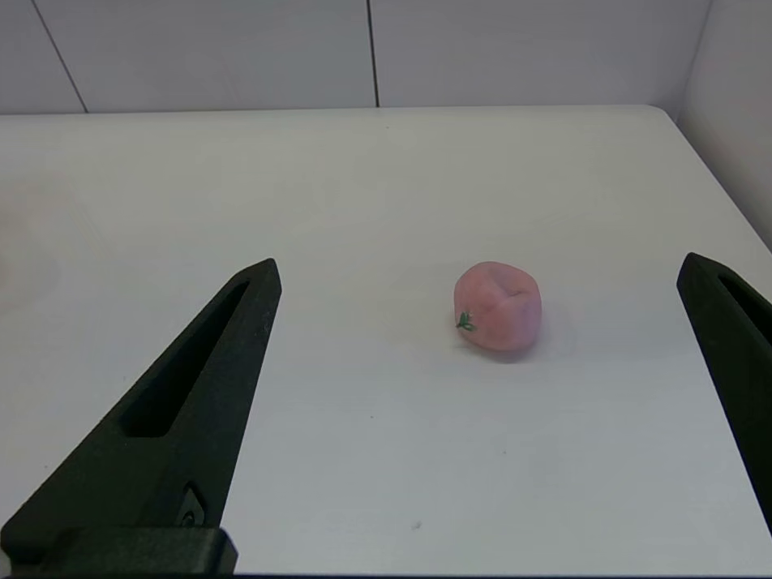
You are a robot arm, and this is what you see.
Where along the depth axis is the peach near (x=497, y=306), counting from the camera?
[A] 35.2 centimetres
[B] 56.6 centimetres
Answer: [A] 35.2 centimetres
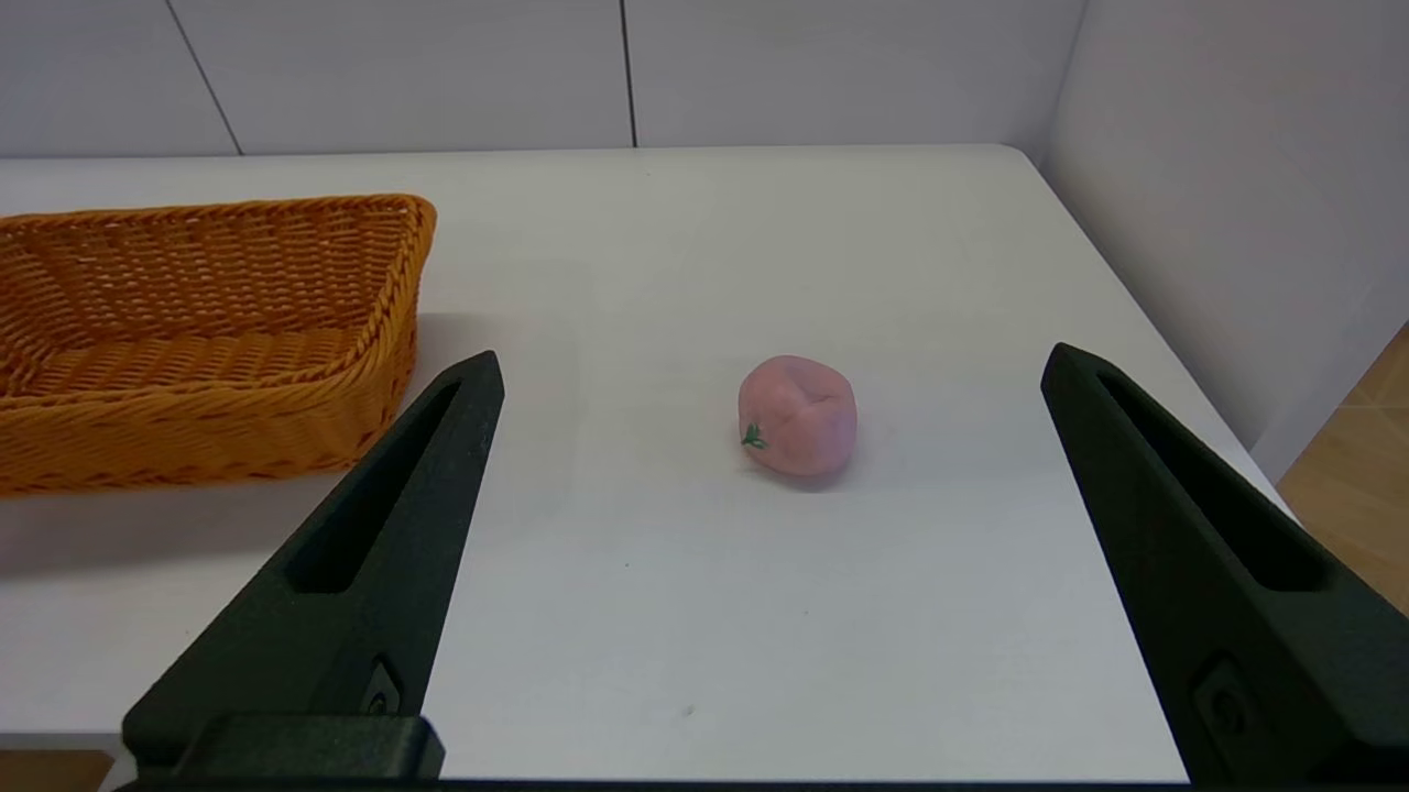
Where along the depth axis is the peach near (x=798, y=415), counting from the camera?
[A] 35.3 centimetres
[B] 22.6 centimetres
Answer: [A] 35.3 centimetres
